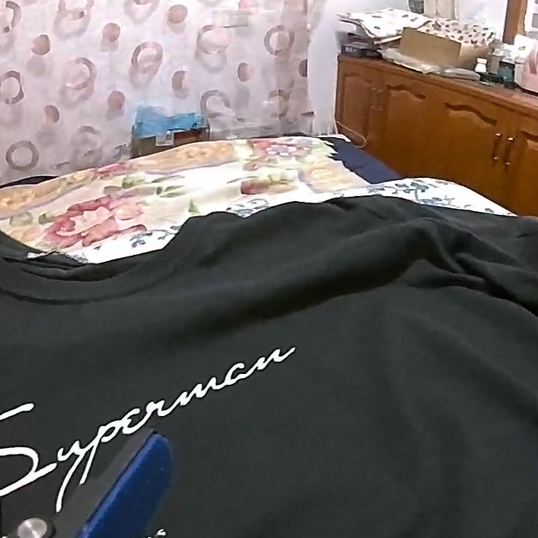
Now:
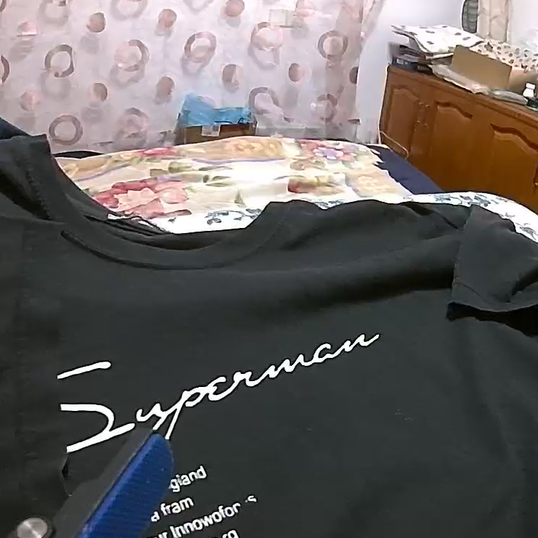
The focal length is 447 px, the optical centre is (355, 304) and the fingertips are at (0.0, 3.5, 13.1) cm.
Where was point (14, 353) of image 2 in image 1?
out of view
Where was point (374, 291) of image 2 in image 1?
[289, 301]
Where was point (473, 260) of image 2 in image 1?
[395, 254]
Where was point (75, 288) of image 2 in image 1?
out of view
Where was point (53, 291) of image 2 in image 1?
out of view
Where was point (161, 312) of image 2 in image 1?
[76, 348]
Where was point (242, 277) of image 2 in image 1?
[151, 303]
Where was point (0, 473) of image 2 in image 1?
out of view
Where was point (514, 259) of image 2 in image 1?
[442, 249]
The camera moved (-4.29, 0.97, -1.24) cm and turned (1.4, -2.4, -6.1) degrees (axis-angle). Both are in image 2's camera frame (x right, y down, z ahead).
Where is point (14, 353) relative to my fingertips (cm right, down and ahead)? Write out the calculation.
In image 1: out of view, so can't triangulate
Estimated depth ≈ 17.8 cm
Right of the camera ≈ -17.4 cm
Down from the camera ≈ 2.5 cm
From the fingertips = (right, down, depth) − fingertips = (-17.4, 2.5, 17.8) − (0.0, 3.5, 13.1) = (-17.4, -1.0, 4.7) cm
Would the fingertips close on that exact spot? no
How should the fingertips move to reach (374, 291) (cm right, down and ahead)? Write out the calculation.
In image 1: (289, 301)
Lens distortion: small
Corrected for the turn = (289, 301) rotated by (-1.4, 2.4, 6.1) degrees = (308, 306)
Parallax in x = 308 − 374 = -66 px
Pixels from centre = 308 − 355 = -47 px
Depth = (focal length × move right − pixels from centre × move ahead) / parallax = (447 × (-4.29) − (-47) × (-1.24)) / (-66) = (-1917.63 − 58.28) / (-66) = -1975.91 / (-66) = 29.9 cm
Right of the camera = (x − centre x) × depth / focal length = (374 − 355) × 29.9 / 447 = 1.3 cm
Down from the camera = (y − centre y) × depth / focal length = (291 − 304) × 29.9 / 447 = -0.9 cm
From the fingertips = (right, down, depth) − fingertips = (1.3, -0.9, 29.9) − (0.0, 3.5, 13.1) = (1.3, -4.4, 16.8) cm
Would the fingertips close on that exact spot? no
